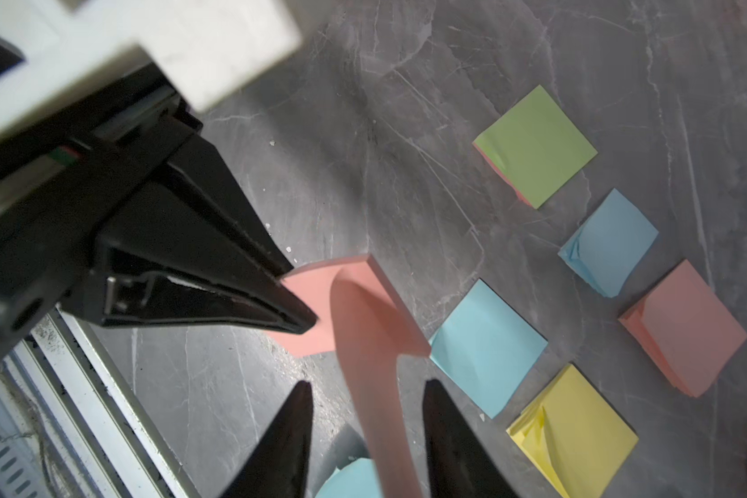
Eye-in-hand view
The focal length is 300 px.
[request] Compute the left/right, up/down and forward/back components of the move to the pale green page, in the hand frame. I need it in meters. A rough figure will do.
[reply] 0.15m to the right, 0.03m up and 0.20m forward
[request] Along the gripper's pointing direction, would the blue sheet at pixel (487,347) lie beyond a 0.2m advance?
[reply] no
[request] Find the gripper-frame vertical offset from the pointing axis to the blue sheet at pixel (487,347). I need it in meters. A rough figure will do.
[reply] 0.11m down
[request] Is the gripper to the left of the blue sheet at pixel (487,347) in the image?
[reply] yes
